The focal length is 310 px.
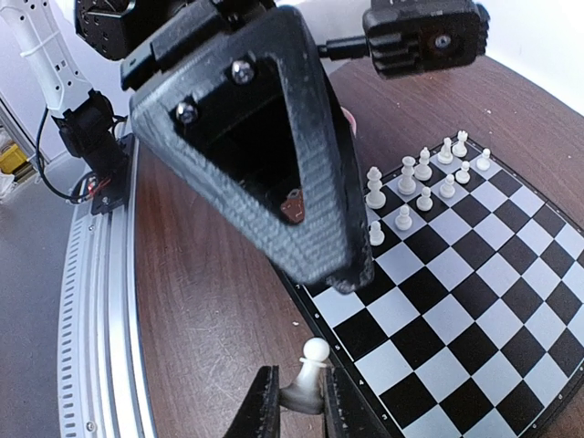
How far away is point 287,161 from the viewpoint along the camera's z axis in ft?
0.42

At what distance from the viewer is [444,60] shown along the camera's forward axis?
0.11 metres

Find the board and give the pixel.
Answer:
[456,311]

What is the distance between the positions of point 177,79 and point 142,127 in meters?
0.02

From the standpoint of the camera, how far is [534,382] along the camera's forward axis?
0.528 feet

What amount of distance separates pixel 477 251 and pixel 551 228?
0.09 meters

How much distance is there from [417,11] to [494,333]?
22.4 centimetres

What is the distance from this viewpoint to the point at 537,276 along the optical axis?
0.21 metres

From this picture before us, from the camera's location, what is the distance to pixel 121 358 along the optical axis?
257mm

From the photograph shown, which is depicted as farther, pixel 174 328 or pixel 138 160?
pixel 138 160

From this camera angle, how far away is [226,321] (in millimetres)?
267

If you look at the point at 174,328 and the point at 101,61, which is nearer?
the point at 174,328

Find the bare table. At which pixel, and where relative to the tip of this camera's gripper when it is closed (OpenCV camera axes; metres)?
(211,302), offset (-0.084, 0.028, 0.191)

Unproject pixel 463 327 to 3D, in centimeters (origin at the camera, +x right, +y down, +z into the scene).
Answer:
(12.9, 8.6, 20.6)

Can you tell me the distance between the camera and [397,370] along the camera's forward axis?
0.652 ft

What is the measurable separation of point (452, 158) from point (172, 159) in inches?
12.11

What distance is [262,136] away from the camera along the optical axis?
0.11m

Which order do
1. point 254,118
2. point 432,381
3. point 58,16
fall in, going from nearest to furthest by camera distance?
point 254,118, point 432,381, point 58,16

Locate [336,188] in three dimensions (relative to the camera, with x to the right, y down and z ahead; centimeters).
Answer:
(1.0, -0.7, 7.5)

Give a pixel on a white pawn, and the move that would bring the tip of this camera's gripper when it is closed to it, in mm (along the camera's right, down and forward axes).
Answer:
(312,357), offset (3, -10, -1)
